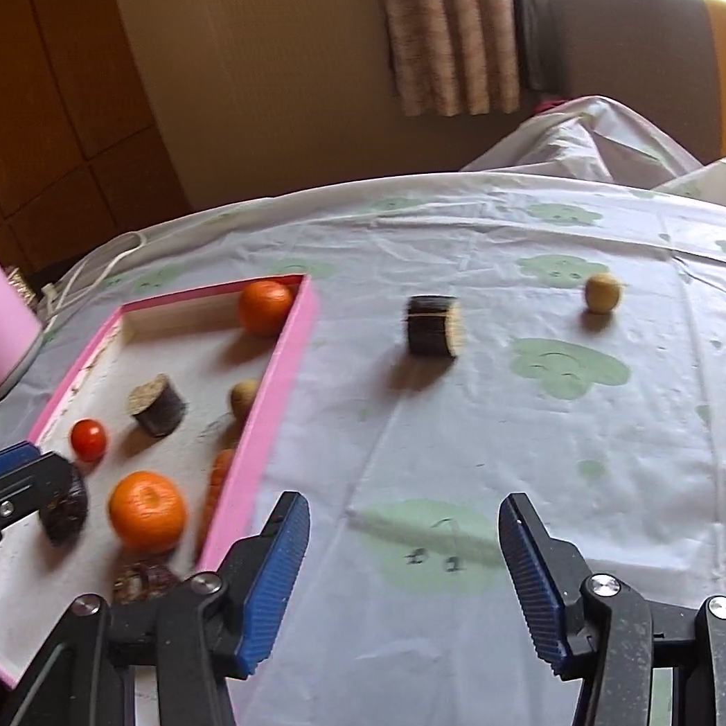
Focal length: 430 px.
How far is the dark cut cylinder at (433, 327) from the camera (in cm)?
23.5
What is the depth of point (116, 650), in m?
0.058
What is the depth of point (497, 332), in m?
0.254
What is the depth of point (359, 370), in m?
0.250
